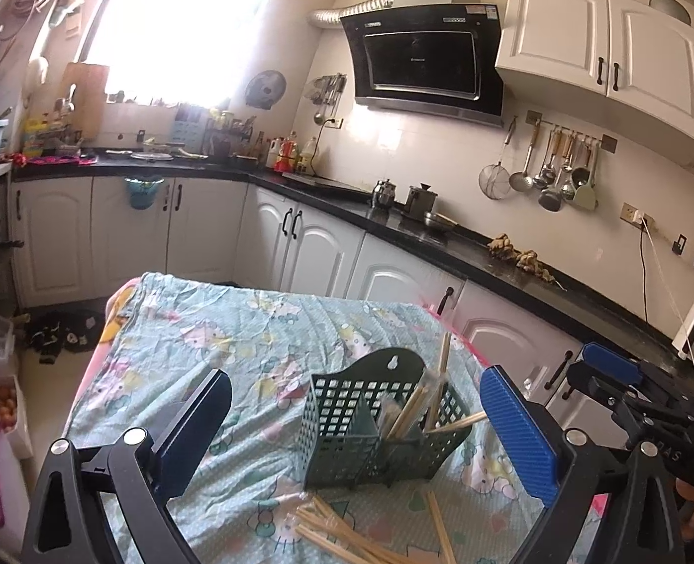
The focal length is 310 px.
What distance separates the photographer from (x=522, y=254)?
3.447 ft

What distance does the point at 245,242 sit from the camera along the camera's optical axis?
1589 mm

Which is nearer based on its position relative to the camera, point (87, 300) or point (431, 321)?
point (431, 321)

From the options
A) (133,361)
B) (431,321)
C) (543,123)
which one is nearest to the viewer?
(133,361)

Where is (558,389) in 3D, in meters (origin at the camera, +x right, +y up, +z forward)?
(0.575, -0.288, 0.652)

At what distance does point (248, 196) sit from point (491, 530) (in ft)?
5.392

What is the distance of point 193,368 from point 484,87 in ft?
4.709

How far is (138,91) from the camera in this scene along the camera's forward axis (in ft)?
4.082

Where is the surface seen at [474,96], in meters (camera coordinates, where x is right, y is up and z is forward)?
(0.569, 0.840, 1.112)

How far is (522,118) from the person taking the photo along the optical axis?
3.552 feet

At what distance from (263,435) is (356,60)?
182.7 cm

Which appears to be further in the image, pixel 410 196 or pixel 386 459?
pixel 410 196

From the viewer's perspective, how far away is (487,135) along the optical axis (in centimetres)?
121.0

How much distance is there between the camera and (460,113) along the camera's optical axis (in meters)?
1.220

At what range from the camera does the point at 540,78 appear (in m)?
0.773

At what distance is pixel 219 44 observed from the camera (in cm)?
144.0

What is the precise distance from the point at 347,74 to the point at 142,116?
4.405 feet

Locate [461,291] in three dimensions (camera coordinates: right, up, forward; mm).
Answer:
(328, -26, 840)

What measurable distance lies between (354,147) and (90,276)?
1618mm

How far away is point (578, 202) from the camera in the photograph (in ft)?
3.058

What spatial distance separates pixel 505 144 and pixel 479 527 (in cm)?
140.7

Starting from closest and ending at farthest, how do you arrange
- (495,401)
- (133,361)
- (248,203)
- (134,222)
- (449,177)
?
(495,401), (133,361), (134,222), (449,177), (248,203)

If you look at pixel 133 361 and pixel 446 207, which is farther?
pixel 446 207
